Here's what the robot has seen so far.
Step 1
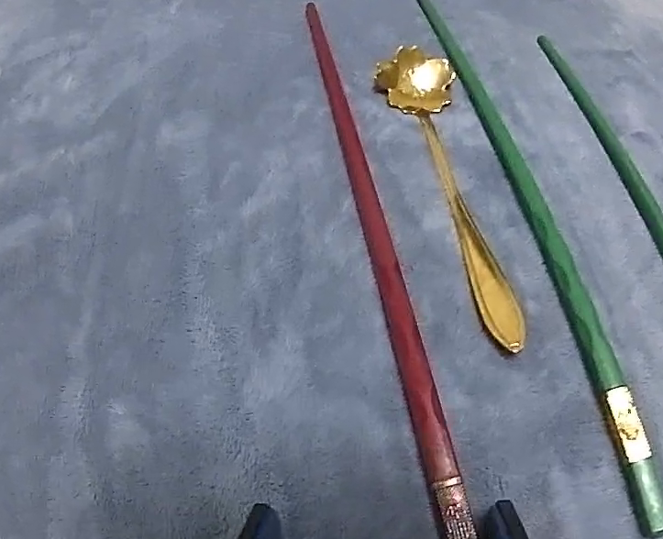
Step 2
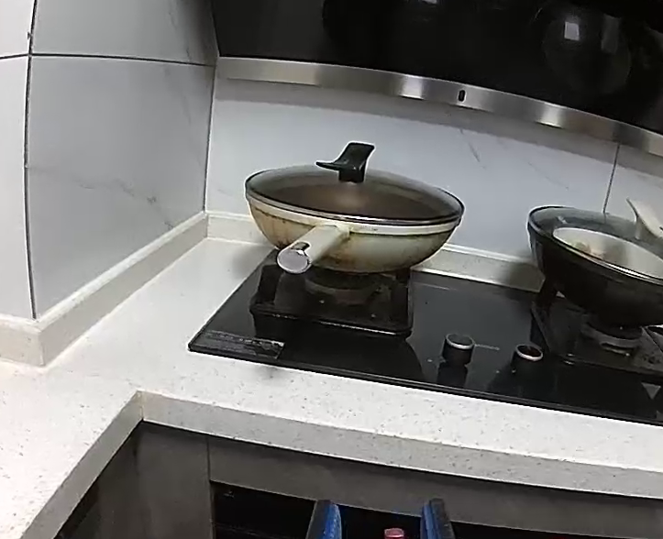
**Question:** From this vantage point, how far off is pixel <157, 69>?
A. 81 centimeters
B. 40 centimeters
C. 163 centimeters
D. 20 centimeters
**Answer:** A

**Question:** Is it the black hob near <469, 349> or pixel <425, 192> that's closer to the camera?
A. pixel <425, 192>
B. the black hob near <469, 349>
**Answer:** B

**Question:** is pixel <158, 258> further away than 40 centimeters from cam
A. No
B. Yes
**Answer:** B

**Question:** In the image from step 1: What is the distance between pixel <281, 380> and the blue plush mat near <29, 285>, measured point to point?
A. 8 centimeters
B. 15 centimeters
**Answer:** A

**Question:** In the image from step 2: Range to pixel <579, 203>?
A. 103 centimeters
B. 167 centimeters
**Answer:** A

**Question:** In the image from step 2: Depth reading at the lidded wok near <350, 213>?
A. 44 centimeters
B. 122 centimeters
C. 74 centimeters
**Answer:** C

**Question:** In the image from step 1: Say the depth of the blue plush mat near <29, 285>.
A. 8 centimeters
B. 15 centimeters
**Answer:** B

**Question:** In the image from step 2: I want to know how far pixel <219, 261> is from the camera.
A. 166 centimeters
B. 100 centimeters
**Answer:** B

